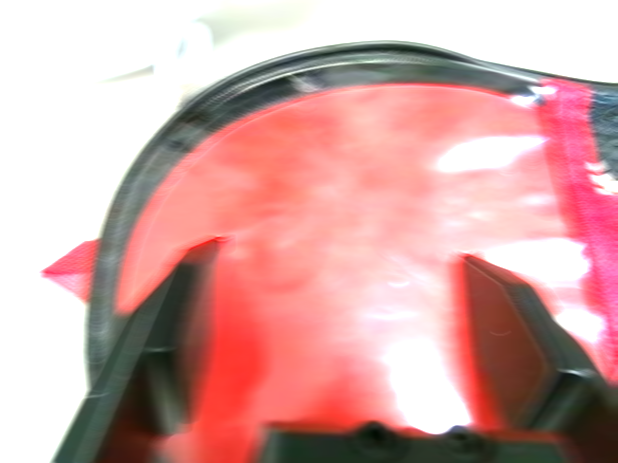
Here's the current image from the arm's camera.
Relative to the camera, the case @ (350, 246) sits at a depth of 13.3 cm.
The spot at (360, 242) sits 13.4 cm from the camera.
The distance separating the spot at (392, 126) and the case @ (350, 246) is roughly 4.9 cm.
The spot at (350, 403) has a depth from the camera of 11.5 cm.
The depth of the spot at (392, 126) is 15.1 cm.
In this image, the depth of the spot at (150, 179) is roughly 14.8 cm.
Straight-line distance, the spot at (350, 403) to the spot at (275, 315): 3.3 cm.
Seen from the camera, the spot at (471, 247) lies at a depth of 13.0 cm.
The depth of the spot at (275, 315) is 12.6 cm.
